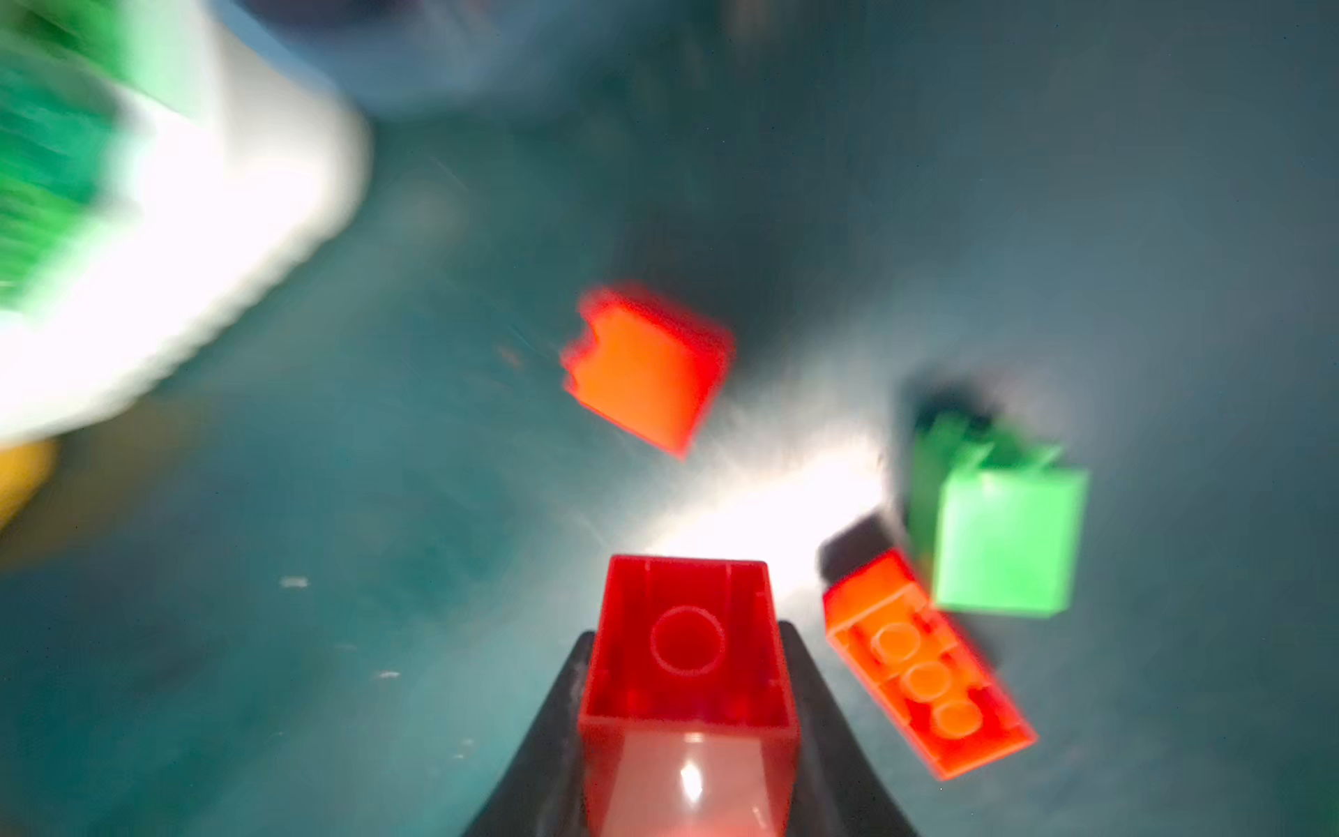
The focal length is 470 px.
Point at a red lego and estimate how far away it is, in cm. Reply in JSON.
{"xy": [890, 635], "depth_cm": 15.5}
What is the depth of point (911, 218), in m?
0.145
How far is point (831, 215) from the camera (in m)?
0.149
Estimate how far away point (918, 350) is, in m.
0.152
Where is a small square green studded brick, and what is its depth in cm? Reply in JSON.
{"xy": [992, 507], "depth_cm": 12.9}
